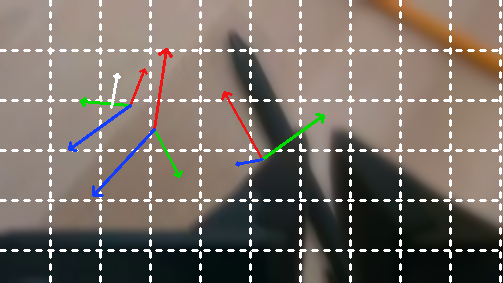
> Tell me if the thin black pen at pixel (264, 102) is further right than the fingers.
No.
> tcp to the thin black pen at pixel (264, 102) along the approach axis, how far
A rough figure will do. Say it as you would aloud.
Five centimetres.
